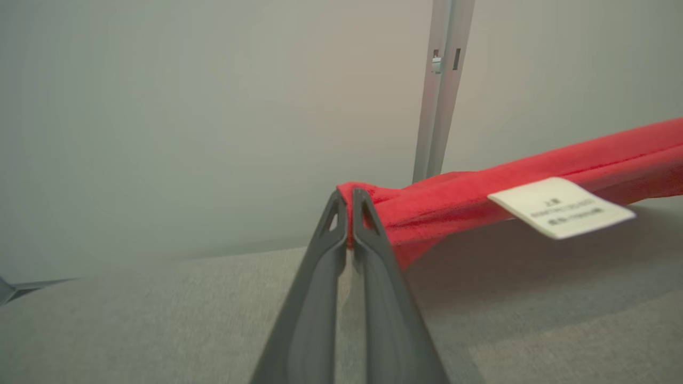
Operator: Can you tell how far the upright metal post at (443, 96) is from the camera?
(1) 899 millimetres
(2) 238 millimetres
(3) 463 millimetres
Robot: 3
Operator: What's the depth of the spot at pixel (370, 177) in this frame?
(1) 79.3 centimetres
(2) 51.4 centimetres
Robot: 2
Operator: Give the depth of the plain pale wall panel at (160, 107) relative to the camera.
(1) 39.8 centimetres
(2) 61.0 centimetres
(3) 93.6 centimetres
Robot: 1
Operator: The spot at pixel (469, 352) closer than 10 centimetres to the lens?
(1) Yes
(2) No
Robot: 2
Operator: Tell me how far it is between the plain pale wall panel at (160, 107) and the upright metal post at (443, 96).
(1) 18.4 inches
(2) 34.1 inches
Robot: 1
